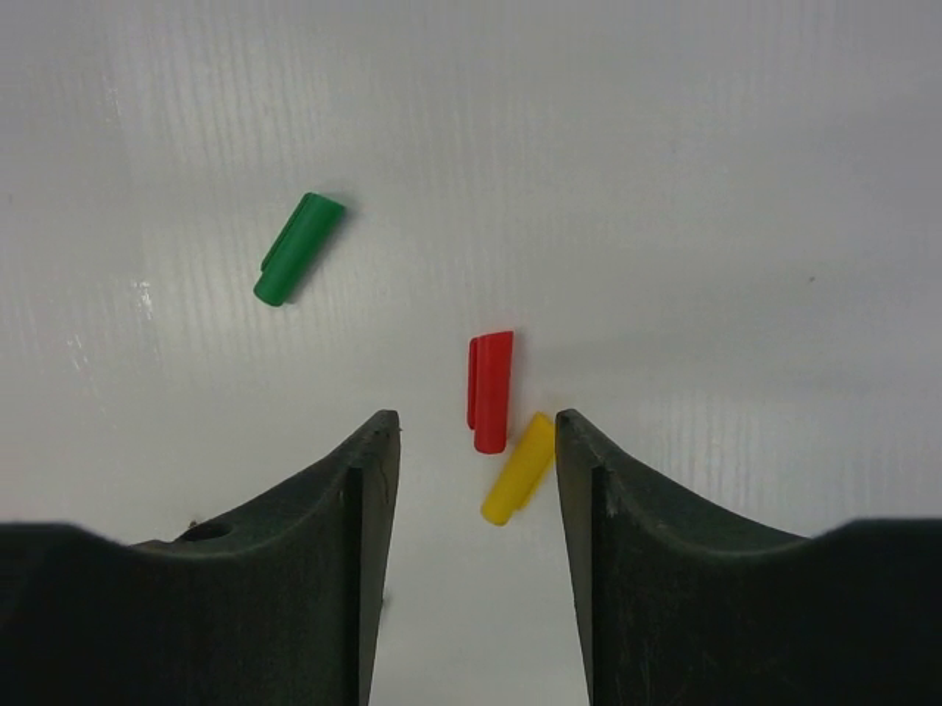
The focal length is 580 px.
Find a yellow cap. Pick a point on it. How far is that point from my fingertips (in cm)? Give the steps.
Where the fingertips would meet: at (476, 422), depth ≈ 15.0 cm
Yellow cap: at (527, 464), depth ≈ 19.4 cm
Ahead = object depth - fingertip depth = 19.4 - 15.0 = 4.4 cm
Right of the fingertips ≈ 1.7 cm
Down from the fingertips ≈ 1.9 cm
Distance = sqrt(ahead^2 + right^2 + down^2) = sqrt(4.4^2 + 1.7^2 + 1.9^2) = 5.1 cm
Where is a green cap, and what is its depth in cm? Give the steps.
Location: (318, 214)
Edge pixels: (263, 301), (327, 199)
Size in pixels = sqrt((327 - 263)^2 + (301 - 199)^2) = 120 px
Actual size ≈ 4.0 cm
Distance from the camera = focal length * actual size / size in pixels = 580 * 4.0 / 120 = 19.3 cm
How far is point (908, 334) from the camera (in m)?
0.182
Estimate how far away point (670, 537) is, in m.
0.067
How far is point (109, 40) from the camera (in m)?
0.189
